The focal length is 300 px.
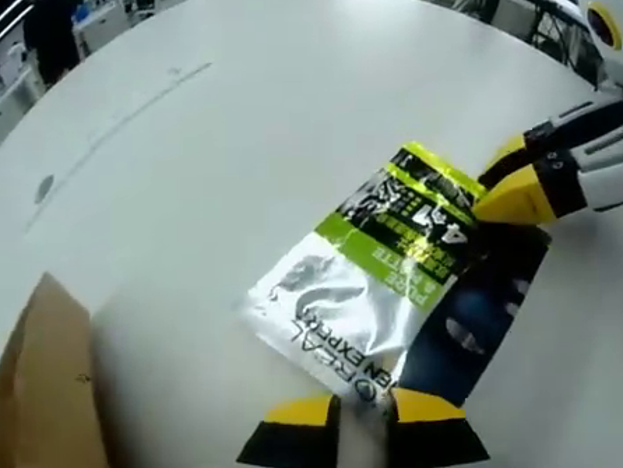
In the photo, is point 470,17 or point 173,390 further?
point 470,17

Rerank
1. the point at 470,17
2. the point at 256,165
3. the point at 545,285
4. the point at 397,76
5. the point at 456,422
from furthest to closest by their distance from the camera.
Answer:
the point at 470,17 → the point at 397,76 → the point at 256,165 → the point at 545,285 → the point at 456,422

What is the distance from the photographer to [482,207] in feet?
0.477

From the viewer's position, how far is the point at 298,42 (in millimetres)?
308

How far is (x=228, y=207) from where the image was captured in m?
0.184

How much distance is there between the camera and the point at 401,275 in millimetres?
147

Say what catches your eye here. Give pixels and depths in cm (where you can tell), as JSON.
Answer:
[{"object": "white round table", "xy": [186, 111], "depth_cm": 25.1}, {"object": "soft pouch", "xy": [389, 257], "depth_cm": 15.4}, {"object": "brown cardboard shoe box", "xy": [46, 418]}]

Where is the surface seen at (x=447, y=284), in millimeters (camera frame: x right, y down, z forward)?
(71, 26, 142)

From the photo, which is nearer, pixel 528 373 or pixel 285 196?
pixel 528 373

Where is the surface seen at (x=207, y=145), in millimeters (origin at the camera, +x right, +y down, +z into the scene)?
(-84, -70, 218)

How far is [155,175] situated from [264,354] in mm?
164

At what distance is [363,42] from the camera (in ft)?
0.979

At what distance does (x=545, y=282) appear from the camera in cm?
13.7

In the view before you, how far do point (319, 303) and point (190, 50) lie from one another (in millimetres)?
404

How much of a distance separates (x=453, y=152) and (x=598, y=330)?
6.54 inches

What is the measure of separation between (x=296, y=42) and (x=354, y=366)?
351 mm

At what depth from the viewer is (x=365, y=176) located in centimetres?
18.6

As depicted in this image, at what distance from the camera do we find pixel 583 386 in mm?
100
